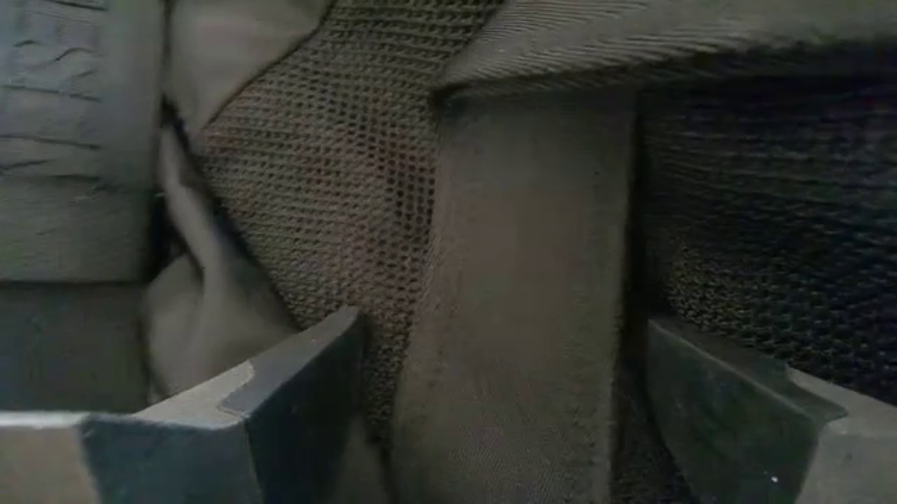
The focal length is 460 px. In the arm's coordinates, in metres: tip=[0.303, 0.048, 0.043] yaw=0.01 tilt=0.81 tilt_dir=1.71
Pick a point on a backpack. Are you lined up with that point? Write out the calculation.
Backpack: pixel (519, 280)
Spot straight below the gripper: (494, 335)
Offset right in the picture ≈ 0.006 m
Offset up in the picture ≈ 0.009 m
Picture right, in the arm's axes = (cos(yaw), sin(yaw)) = (cos(0.01), sin(0.01)) = (1.000, 0.010)
Picture up, in the arm's axes = (-sin(yaw), cos(yaw)) = (-0.010, 1.000)
Move = offset right × picture right + offset up × picture up = 0.006 × (1.000, 0.010) + 0.009 × (-0.010, 1.000) = (0.006, 0.009) m
Target = tip + move = (0.303, 0.048) + (0.006, 0.009) = (0.309, 0.057) m
Distance to move = √(0.006² + 0.009²) = 0.011 m
Lined up (within 0.02 m)? 0.011 < 0.02, so yes
